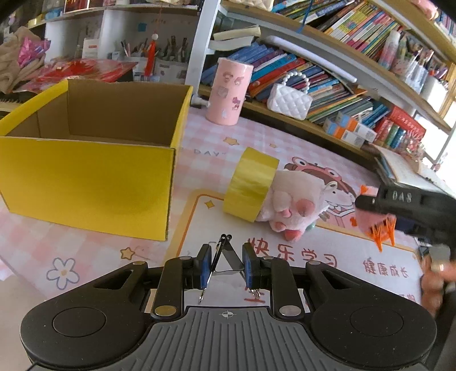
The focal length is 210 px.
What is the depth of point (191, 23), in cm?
65.5
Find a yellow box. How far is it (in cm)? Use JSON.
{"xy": [87, 153], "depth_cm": 14.3}
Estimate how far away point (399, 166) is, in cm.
46.0
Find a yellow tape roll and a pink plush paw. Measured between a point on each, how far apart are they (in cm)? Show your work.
Yellow tape roll: pixel (250, 182), depth ~ 24.1 cm
Pink plush paw: pixel (304, 206), depth ~ 23.0 cm
Gap across the image ~ 6.7 cm
Depth gap = 24.1 - 23.0 = 1.1 cm
Straight-line distance = sqrt(gap across the image**2 + depth gap**2) = sqrt(6.7**2 + 1.1**2) = 6.8 cm
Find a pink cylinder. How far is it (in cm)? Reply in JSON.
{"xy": [233, 75], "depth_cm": 43.2}
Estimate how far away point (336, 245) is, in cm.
30.2
